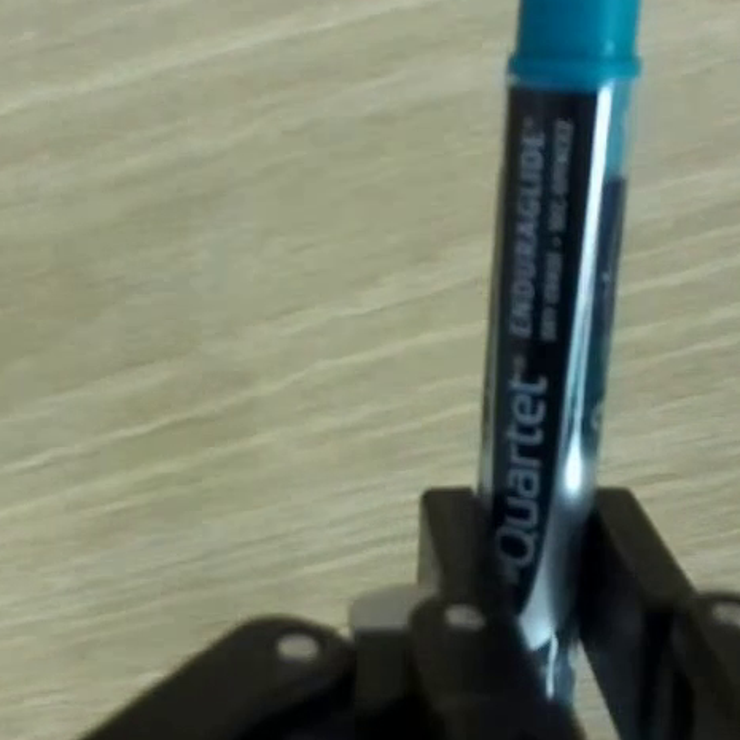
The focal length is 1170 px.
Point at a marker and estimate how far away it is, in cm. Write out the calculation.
Position in the image: (576, 66)
Edges: (491, 324), (608, 337)
Apparent span = √((608 − 491)² + (337 − 324)²) = 118 px
True span ≈ 1.5 cm
Depth = focal length × true span ÷ apparent span = 1170 × 1.5 ÷ 118 = 14.9 cm
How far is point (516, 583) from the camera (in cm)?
15.7
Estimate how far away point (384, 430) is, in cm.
21.8
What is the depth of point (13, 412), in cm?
22.2
